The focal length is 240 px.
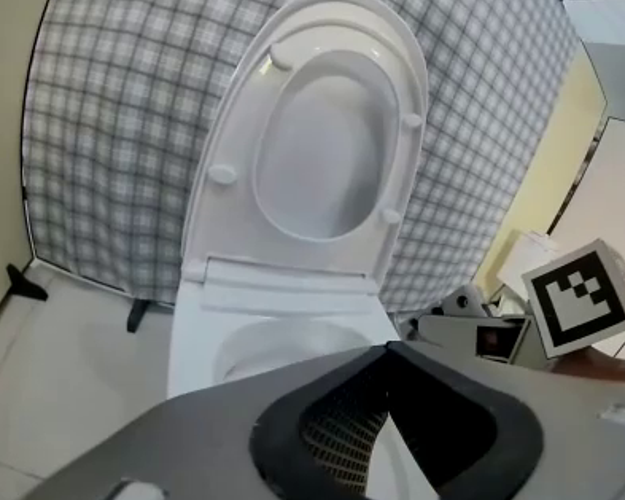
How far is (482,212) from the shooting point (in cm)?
88.4

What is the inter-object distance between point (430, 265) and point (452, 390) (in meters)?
1.025

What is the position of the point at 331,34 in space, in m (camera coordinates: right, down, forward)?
(0.010, -0.324, 0.282)

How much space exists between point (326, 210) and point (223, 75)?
0.412 meters

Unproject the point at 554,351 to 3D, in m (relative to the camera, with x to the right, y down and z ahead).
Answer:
(0.146, 0.073, 0.100)

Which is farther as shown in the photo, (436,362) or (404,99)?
(404,99)

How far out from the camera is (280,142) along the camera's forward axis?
39.2cm

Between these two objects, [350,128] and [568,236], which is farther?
[568,236]

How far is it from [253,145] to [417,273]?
2.883 ft

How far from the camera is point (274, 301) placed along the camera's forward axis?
409mm

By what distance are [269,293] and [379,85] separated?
1.362ft

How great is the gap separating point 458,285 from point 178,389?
127.5cm

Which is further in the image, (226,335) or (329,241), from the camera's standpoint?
(329,241)

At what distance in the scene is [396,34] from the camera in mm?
320

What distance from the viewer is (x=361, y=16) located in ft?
0.985

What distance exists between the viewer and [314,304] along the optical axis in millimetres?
429

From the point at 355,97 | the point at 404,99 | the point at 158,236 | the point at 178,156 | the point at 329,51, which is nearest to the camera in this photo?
the point at 329,51

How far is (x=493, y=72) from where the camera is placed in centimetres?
53.5

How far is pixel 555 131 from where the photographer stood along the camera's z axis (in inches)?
28.20

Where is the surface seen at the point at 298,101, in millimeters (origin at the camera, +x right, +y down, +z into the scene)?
(-35, -250, 370)

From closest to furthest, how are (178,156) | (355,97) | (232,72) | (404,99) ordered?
(404,99)
(355,97)
(232,72)
(178,156)

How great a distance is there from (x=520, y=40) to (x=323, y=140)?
0.929 metres

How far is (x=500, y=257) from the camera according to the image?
1105 mm
